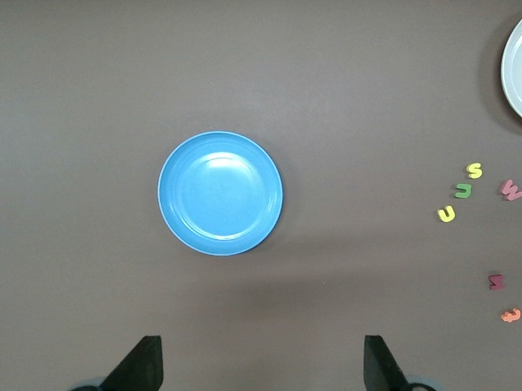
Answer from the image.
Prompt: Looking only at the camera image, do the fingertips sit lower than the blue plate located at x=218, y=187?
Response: yes

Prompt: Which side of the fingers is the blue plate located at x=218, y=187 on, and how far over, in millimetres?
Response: left 99 mm

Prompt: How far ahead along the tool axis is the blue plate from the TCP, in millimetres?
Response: ~403 mm

